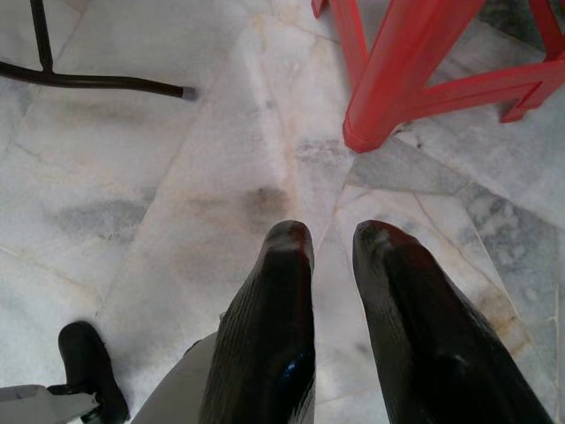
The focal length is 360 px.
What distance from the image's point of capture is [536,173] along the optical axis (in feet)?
2.22

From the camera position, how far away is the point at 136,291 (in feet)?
2.15

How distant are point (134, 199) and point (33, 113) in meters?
0.29

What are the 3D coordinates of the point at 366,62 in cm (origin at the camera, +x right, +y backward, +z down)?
(12.0, -51.9, -21.3)

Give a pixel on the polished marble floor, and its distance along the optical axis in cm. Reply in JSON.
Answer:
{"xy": [133, 169], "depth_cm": 69.4}

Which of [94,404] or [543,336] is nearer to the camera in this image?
[94,404]

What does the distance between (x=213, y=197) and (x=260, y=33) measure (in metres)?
0.36

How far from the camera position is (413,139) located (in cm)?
69.0

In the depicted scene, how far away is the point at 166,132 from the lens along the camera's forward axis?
2.310 feet

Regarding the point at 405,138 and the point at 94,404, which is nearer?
the point at 94,404

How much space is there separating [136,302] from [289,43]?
0.59 metres

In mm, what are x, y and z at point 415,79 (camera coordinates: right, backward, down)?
(167, -452, -164)

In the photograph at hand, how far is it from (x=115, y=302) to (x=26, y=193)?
0.929 ft

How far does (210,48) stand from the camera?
2.400ft

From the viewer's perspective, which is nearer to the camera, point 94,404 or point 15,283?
point 94,404

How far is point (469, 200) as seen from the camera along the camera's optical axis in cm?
67.4

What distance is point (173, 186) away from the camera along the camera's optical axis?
26.98 inches

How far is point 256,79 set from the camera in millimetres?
717
